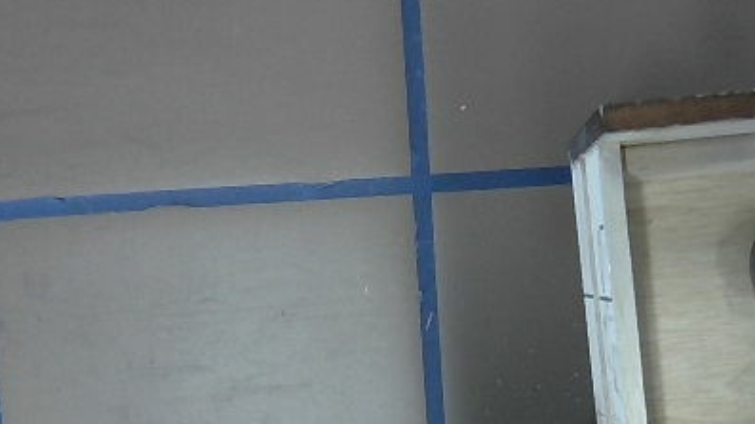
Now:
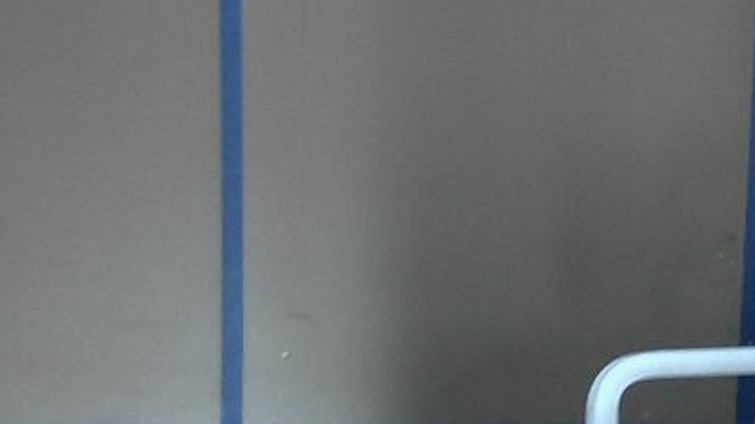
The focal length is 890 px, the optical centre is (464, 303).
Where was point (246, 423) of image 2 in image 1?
[433, 170]
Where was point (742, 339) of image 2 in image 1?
out of view
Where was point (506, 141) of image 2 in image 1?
out of view
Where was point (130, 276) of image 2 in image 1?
[325, 46]
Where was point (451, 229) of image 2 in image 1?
out of view
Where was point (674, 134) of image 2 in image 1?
out of view
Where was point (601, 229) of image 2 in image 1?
out of view
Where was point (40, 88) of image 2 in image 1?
out of view
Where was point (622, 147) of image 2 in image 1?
out of view
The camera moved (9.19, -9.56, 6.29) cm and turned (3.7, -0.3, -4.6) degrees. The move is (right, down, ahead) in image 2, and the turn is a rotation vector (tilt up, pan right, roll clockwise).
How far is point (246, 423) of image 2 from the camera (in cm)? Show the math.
In image 1: (433, 170)
Lens distortion: small
With the camera's turn undone = (433, 170) rotated by (-3.7, 0.3, 4.6) degrees = (446, 226)
Parallax in x = 446 - 246 = 200 px
Pixels from centre = 446 - 464 = -18 px
Depth = (focal length * move right - pixels from centre * move ahead) / parallax = (890 * 9.19 - (-18) * 6.29) / 200 = (8179.1 - (-113.22)) / 200 = 8292.32 / 200 = 41.5 cm
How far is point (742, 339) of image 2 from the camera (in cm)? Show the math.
In image 1: out of view, so can't triangulate
Depth ≈ 41.2 cm
